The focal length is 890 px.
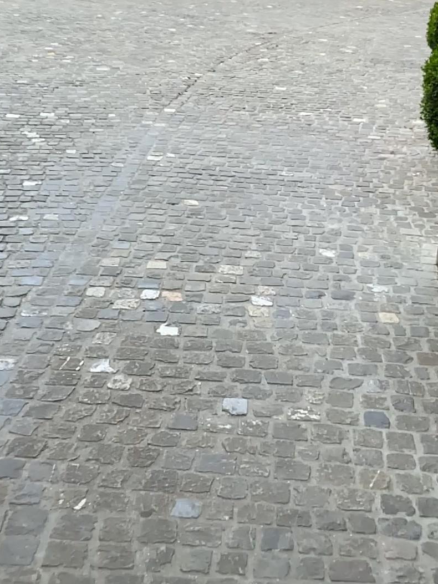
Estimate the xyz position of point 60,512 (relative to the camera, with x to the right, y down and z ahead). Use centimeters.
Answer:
(-41, 56, 236)

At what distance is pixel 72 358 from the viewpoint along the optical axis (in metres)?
3.16

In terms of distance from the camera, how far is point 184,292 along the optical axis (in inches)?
148

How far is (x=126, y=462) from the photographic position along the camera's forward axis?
102 inches

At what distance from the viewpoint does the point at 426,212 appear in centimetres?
476

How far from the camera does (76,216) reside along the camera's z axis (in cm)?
458

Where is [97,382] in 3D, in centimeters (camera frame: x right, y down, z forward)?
(-40, 30, 300)

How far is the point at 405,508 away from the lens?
7.91ft

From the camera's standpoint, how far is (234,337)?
336 centimetres

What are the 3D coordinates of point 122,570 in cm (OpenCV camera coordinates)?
(-23, 65, 217)

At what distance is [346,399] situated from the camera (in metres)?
2.94

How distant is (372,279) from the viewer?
12.9 feet
